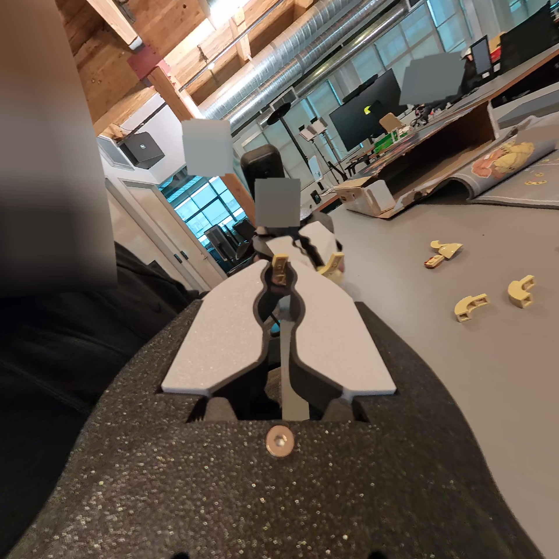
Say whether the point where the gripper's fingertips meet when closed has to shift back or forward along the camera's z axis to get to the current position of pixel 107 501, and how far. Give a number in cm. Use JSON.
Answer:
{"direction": "back", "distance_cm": 10.3}

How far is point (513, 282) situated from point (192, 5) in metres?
3.77

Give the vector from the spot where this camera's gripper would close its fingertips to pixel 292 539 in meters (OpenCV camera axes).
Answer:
(0.002, 0.052, -0.106)

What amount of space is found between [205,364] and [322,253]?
153 mm

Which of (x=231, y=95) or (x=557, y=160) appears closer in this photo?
(x=557, y=160)

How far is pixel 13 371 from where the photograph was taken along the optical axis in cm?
16.8

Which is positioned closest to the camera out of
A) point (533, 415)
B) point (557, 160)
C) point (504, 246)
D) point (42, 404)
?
point (533, 415)

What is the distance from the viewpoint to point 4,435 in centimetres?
14.6

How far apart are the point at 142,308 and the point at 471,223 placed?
40.5 cm

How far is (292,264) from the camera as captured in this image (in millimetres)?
120

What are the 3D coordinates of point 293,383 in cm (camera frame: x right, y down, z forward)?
(0.5, 3.4, 7.6)

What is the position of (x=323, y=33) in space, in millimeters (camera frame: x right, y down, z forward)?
(774, -4322, 4113)

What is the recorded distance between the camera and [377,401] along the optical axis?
0.202 feet

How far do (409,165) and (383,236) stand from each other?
1.503 ft

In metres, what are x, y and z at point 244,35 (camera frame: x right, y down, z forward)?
(-0.497, -3.428, 3.298)

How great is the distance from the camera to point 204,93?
439.6cm

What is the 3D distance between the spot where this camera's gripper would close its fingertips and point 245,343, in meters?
0.07

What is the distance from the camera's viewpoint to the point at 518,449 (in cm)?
10.7

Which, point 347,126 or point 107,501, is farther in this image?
point 347,126

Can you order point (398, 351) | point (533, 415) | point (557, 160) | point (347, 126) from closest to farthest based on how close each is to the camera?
point (398, 351) → point (533, 415) → point (557, 160) → point (347, 126)

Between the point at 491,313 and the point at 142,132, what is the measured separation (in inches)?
200.04

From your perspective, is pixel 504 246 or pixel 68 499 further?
pixel 504 246

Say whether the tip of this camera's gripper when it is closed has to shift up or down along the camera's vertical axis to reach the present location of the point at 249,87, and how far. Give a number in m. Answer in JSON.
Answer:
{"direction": "up", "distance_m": 3.390}

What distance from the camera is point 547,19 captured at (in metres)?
1.91

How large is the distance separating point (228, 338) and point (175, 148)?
15.984 feet

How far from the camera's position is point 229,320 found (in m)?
0.09

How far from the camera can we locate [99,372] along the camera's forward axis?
0.679 feet
